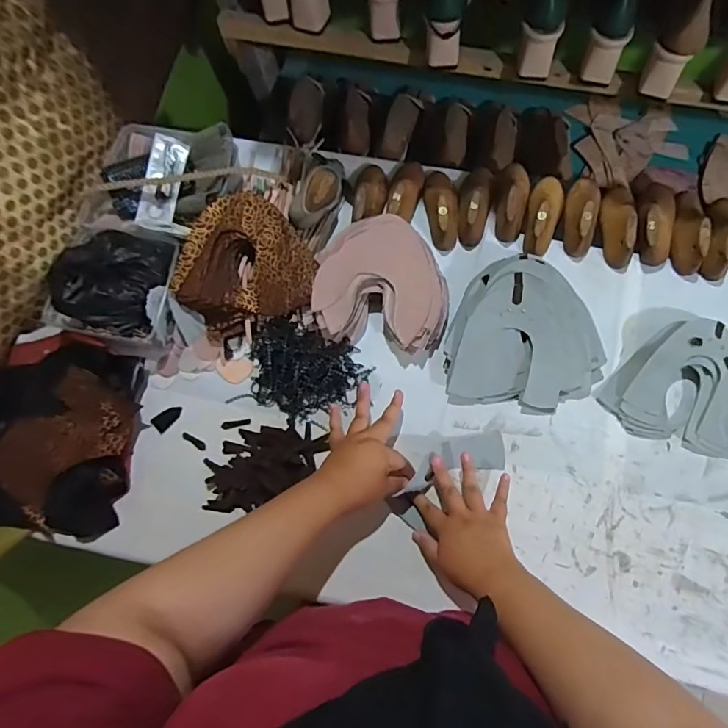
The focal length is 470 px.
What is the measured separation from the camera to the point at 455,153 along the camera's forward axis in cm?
86.6

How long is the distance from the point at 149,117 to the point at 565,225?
81.3 cm

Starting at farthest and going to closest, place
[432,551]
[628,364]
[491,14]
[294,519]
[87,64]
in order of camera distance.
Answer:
[491,14] → [87,64] → [628,364] → [432,551] → [294,519]

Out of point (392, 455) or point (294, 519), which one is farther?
point (392, 455)

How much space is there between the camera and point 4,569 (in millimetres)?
854

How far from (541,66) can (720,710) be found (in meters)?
1.484

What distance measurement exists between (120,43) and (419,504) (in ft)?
2.938

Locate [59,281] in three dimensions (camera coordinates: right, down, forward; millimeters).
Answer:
(-397, -104, 684)

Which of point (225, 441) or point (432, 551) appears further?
point (225, 441)

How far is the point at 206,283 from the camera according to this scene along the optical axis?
0.689 metres

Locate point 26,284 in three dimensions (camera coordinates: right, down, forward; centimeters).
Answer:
(-49.1, -11.1, 76.6)

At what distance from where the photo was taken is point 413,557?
0.592 m

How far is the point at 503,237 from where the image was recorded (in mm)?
733

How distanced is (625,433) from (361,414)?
14.21 inches

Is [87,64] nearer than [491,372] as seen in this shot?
No

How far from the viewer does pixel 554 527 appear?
58.2 cm

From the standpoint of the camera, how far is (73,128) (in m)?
0.784

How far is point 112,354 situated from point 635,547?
759mm

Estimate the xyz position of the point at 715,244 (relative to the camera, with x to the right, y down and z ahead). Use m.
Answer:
(0.513, -0.170, 0.648)

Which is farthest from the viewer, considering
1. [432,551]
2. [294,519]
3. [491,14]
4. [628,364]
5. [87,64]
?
[491,14]

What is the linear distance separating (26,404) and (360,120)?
2.388ft

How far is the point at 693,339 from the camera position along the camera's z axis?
0.606 m

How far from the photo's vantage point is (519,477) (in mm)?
610
